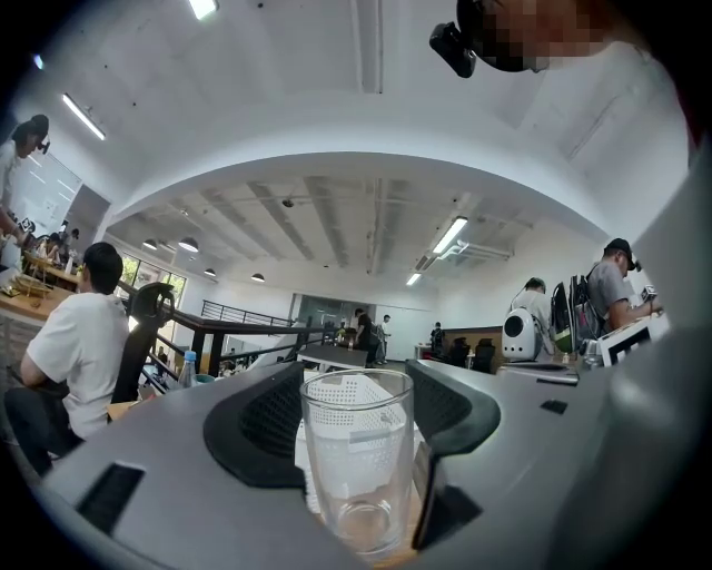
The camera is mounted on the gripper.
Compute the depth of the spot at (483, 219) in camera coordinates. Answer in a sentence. It's about 218 centimeters away.
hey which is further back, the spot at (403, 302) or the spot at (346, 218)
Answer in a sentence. The spot at (403, 302) is further away.
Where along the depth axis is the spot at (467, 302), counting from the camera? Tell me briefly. Close to 436 centimeters.
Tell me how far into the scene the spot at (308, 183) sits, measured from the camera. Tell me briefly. Looks like 285 centimeters.
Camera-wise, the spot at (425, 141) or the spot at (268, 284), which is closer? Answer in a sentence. Pretty sure it's the spot at (425, 141).
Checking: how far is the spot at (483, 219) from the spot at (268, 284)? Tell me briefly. Straight line: 709 centimeters.
